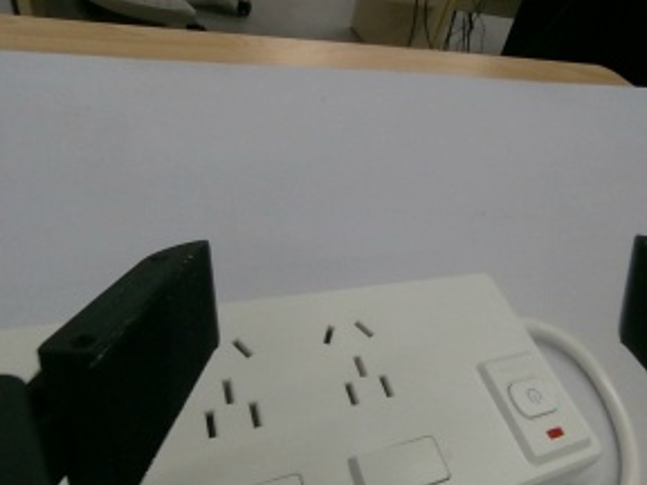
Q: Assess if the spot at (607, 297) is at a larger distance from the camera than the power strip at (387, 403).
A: Yes.
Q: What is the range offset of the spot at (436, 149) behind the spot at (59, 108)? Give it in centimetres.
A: 5.8
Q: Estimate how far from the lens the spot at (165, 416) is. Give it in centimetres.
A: 8.2
